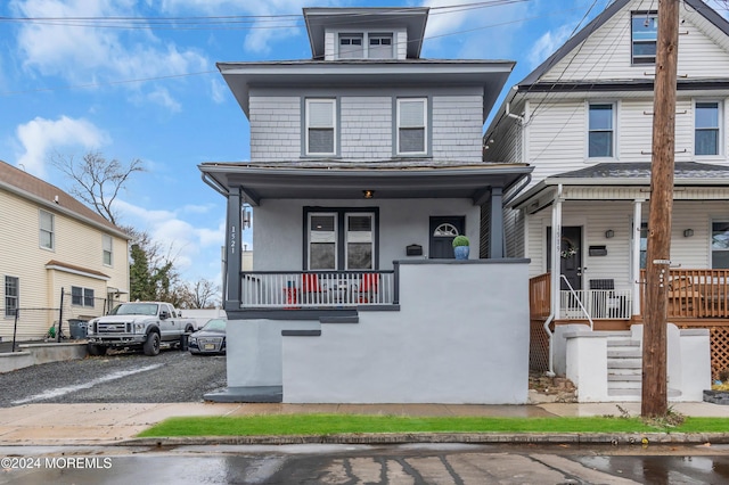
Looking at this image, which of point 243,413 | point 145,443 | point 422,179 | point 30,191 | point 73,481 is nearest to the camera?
point 73,481

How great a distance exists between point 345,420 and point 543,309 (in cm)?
626

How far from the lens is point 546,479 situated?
535cm

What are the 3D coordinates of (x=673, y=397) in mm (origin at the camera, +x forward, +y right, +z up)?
(9742, 6050, -3042)

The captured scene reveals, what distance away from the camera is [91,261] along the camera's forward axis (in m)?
23.3

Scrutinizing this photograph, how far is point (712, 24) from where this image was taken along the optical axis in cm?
1345

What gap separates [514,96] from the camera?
1363 centimetres

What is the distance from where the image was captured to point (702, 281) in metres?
11.6

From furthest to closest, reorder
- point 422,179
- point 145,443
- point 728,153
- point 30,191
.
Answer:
point 30,191, point 728,153, point 422,179, point 145,443

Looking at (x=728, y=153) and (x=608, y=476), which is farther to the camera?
(x=728, y=153)

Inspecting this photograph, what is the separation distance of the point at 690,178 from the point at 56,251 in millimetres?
22185

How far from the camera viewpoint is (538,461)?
6.11 meters

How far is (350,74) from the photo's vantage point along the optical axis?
41.5 ft

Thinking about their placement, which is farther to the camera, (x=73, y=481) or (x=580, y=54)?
(x=580, y=54)

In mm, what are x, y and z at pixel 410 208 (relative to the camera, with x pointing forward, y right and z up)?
(12680, 1175, 856)

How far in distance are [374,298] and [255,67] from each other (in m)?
6.70

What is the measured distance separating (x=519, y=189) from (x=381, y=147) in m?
3.65

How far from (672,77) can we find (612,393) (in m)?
5.86

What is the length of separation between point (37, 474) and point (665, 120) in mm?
10088

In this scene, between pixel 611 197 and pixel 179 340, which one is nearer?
pixel 611 197

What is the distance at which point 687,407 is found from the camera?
9.23m

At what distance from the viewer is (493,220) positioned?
1077 cm

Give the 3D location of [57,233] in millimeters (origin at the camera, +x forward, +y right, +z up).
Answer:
(20703, -12762, 355)
